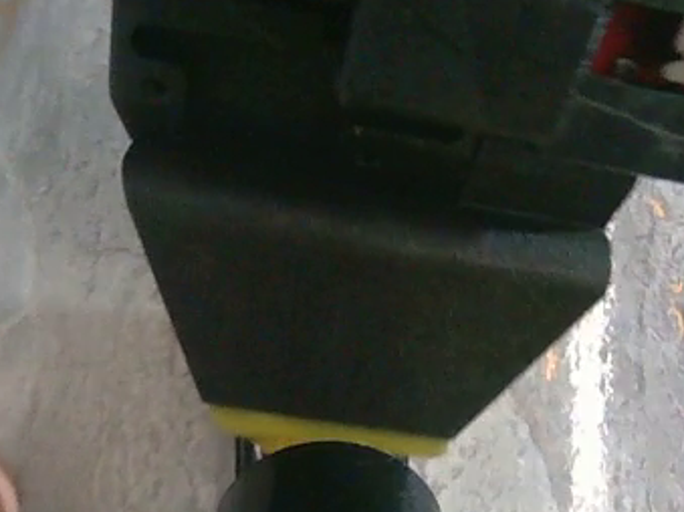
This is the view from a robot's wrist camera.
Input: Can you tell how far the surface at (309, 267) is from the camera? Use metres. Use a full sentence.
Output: Looking through the camera, the surface at (309, 267) is about 0.093 metres away.
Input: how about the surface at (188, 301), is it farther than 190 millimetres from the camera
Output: no
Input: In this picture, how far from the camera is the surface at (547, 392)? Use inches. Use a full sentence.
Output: Looking through the camera, the surface at (547, 392) is about 6.9 inches away.
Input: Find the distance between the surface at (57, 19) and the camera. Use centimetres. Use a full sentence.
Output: The surface at (57, 19) lies at roughly 18.2 centimetres from the camera.
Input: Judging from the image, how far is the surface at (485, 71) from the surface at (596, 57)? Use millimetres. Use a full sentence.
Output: A straight line from the surface at (485, 71) to the surface at (596, 57) would be 11 millimetres long.
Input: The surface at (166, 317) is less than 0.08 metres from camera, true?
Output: no
